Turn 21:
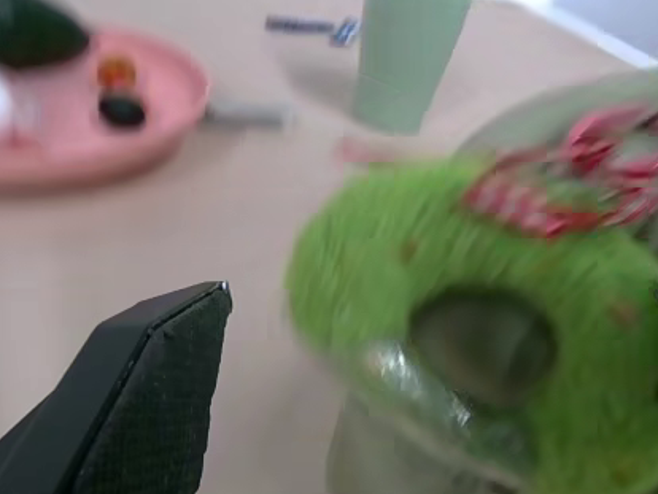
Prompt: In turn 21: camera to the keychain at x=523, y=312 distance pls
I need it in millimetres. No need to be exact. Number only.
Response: 108

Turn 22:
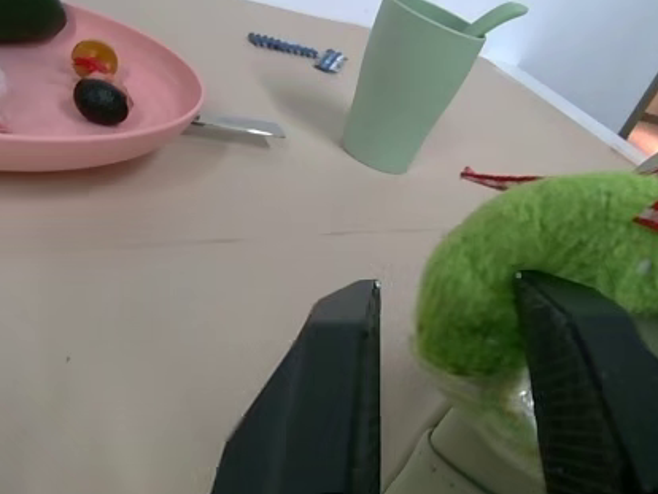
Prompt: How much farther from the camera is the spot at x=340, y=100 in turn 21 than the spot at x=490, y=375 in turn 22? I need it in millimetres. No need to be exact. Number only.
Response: 372

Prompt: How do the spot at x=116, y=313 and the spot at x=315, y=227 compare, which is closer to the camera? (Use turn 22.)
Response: spot at x=116, y=313

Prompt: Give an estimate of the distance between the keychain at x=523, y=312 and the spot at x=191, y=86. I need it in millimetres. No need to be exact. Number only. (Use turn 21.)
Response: 325

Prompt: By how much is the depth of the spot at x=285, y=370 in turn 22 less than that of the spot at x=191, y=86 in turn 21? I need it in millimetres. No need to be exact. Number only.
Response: 319

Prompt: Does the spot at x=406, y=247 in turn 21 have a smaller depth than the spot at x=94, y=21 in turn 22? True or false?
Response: True.

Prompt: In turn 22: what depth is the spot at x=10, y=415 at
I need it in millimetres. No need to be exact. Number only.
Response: 182

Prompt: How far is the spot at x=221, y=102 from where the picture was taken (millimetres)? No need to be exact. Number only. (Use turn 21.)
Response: 439

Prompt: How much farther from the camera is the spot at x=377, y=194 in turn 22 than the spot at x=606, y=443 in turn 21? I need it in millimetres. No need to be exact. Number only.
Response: 292

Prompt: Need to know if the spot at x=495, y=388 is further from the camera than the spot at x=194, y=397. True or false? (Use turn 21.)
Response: True.

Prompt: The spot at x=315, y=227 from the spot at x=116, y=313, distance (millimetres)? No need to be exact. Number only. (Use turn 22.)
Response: 128

